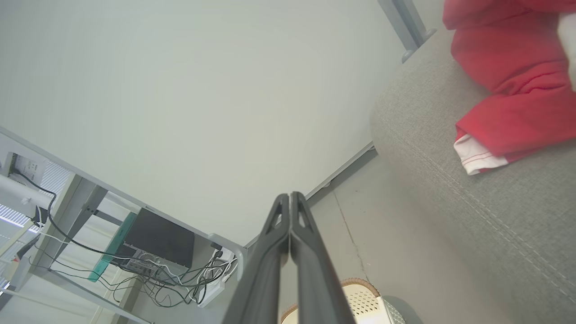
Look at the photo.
**Let me know how far beyond the white cuff @ (474, 155) the black box @ (158, 242) sits along the viewing direction. (Unit: cm) Tell me briefly.**
The black box @ (158, 242) is 133 centimetres farther back.

**Let me know how far beyond the spot at (251, 40) the spot at (132, 153) sits along the viewing direction. (Unit: cm) Tell me briefly.**
The spot at (132, 153) is 13 centimetres farther back.

**Let me know how far beyond the spot at (461, 74) the spot at (140, 32) sits along the viewing direction. (Unit: cm) Tell me briefly.**
The spot at (140, 32) is 26 centimetres farther back.

**Let me know how far beyond the spot at (445, 77) the spot at (359, 81) sits along the viewing direction. (Unit: cm) Tell me briefly.**
The spot at (359, 81) is 37 centimetres farther back.

